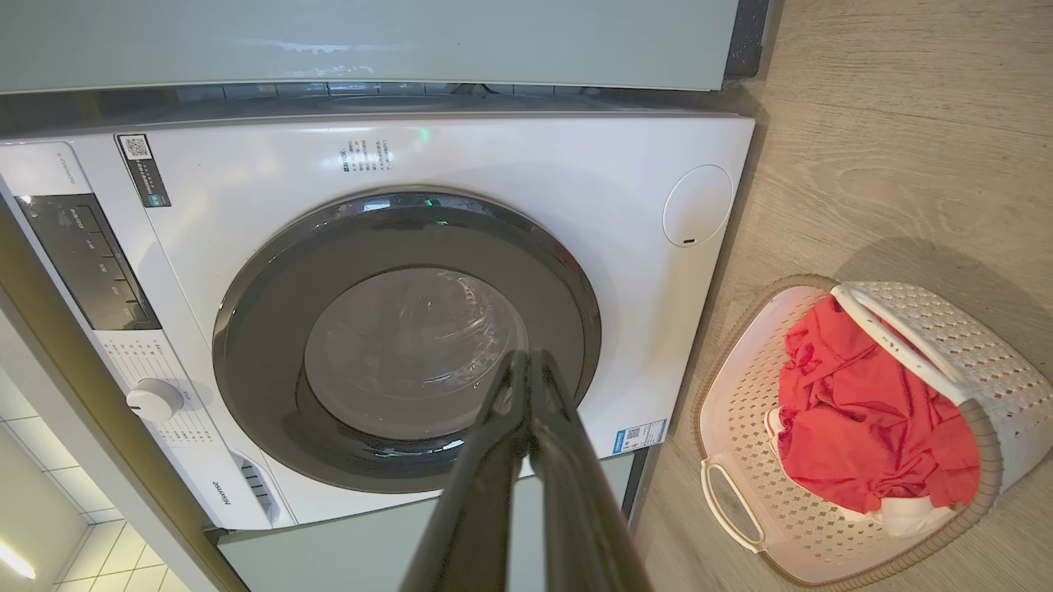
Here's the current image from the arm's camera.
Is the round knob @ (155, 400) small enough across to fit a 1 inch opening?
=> no
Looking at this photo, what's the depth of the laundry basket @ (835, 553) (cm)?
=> 39.6
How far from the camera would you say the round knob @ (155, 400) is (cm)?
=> 46.2
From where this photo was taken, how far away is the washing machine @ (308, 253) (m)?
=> 0.409
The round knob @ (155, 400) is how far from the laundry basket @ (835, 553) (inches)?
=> 30.2
